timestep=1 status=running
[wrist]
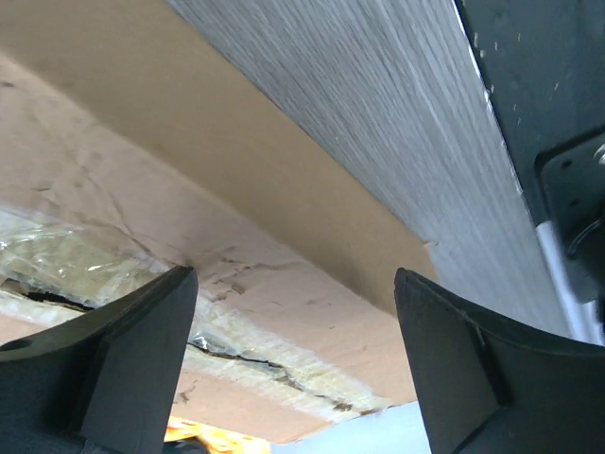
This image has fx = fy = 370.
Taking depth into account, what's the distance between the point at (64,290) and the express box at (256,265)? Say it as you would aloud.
Seventy-seven millimetres

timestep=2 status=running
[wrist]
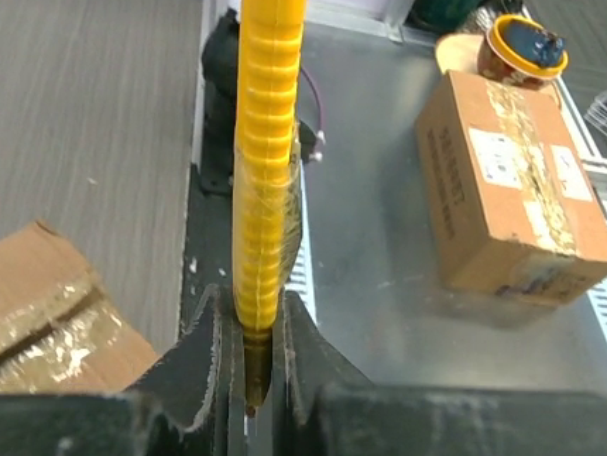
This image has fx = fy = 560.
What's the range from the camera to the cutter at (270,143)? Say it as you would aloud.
Ninety millimetres

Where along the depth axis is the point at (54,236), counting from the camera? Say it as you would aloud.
Three hundred eighty-three millimetres

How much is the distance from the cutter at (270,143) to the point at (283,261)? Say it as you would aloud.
Twenty-nine millimetres

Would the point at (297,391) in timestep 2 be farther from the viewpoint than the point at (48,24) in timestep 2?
No

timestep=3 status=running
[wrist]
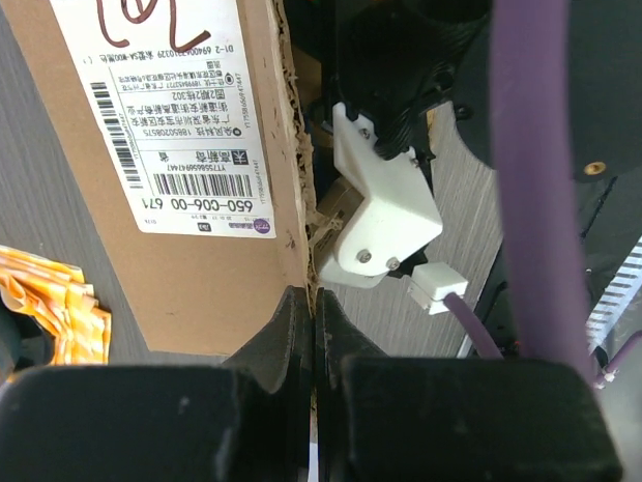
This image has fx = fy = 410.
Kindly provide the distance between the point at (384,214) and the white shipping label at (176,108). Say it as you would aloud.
Eighty-six millimetres

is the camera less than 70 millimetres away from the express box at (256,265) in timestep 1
No

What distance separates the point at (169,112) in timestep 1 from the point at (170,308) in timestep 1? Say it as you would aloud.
Sixty-three millimetres

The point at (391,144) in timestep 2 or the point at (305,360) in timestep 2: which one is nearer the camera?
The point at (305,360) in timestep 2

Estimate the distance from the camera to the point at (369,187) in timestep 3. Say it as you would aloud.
One hundred fifty-seven millimetres

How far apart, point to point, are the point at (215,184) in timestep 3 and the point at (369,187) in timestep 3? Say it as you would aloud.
Sixty millimetres

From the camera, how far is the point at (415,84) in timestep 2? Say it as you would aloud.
Eight hundred eighteen millimetres

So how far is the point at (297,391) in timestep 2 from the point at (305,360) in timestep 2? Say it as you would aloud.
Fourteen millimetres

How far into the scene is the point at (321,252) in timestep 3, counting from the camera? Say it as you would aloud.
One hundred seventy-one millimetres

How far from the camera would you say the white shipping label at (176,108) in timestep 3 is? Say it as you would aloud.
One hundred forty-six millimetres

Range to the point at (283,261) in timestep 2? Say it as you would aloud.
One hundred ten millimetres

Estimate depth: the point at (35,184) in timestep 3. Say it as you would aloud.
Four hundred ten millimetres

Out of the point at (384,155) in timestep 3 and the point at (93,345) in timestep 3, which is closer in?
The point at (384,155) in timestep 3

